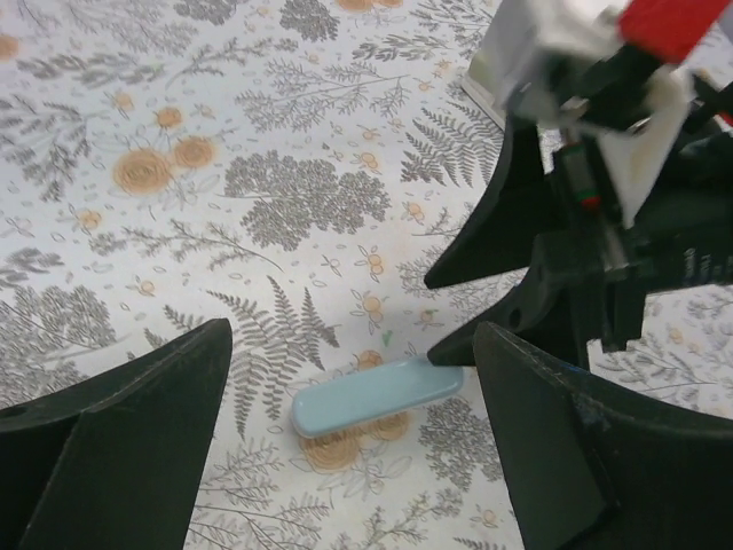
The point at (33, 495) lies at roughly 6.1 centimeters from the camera.
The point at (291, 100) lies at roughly 39.0 centimeters from the camera.
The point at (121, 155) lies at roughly 33.6 centimeters from the camera.
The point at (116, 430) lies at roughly 8.1 centimeters from the camera.
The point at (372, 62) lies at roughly 42.8 centimeters from the camera.
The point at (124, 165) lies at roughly 33.3 centimeters from the camera.
